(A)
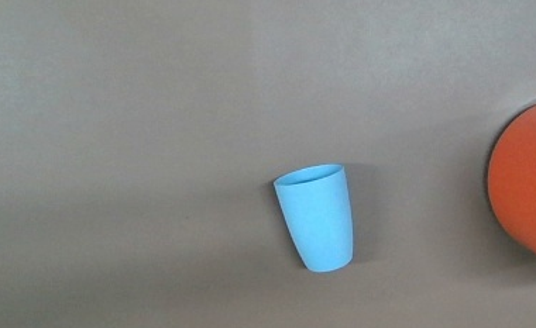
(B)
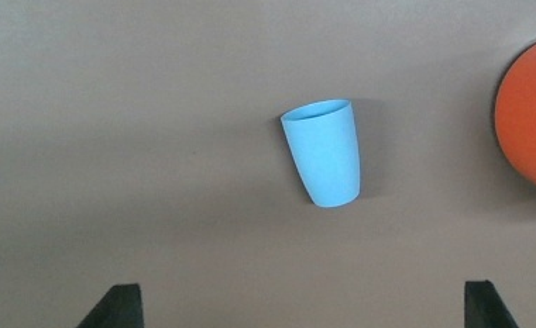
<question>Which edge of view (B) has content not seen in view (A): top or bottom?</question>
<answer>Bottom</answer>
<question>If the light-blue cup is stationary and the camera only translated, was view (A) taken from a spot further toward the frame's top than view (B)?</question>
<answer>Yes</answer>
